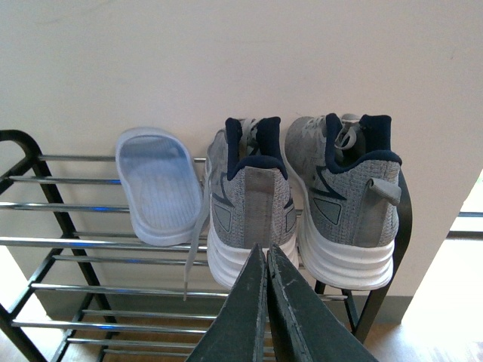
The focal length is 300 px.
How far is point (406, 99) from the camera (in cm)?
42.2
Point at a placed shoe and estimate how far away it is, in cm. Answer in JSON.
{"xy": [359, 194], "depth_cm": 20.2}
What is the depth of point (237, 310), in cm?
6.8
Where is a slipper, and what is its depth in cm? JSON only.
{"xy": [160, 184], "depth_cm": 36.2}
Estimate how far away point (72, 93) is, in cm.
42.4
